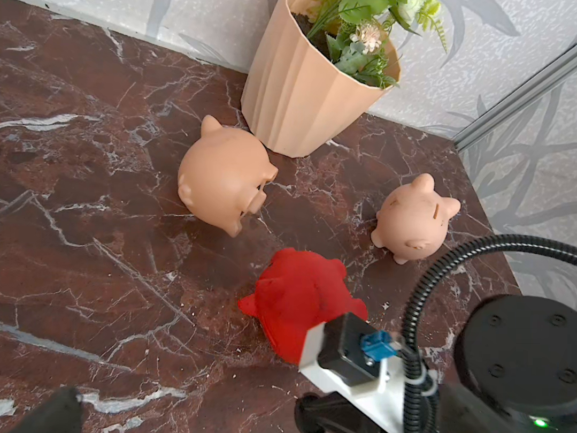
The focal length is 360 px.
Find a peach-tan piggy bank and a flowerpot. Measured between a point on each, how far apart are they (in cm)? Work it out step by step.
Peach-tan piggy bank: pixel (414, 215), depth ≈ 54.0 cm
Flowerpot: pixel (304, 101), depth ≈ 48.2 cm
Difference across the image ≈ 22.6 cm
Depth difference = 54.0 - 48.2 = 5.8 cm
Total distance = √(difference across the image² + depth difference²) = √(22.6² + 5.8²) = 23.3 cm
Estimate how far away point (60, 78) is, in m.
0.462
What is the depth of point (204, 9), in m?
0.581
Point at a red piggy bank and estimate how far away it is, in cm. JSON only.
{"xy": [300, 298], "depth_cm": 36.3}
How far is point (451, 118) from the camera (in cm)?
90.8
